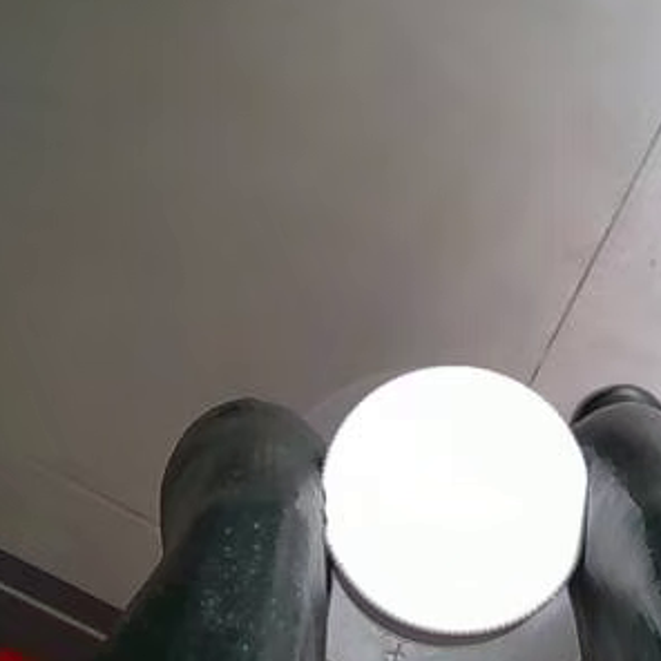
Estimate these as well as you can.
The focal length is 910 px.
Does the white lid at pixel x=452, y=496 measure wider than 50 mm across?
no
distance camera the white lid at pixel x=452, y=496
It's about 9.0 cm away.
